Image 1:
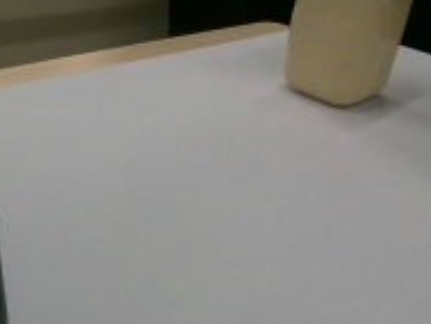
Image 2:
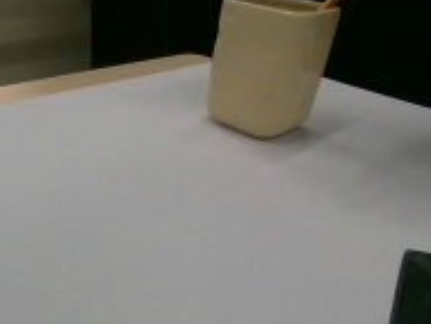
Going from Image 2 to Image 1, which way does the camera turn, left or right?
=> Left.
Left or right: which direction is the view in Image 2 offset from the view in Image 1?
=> Right.
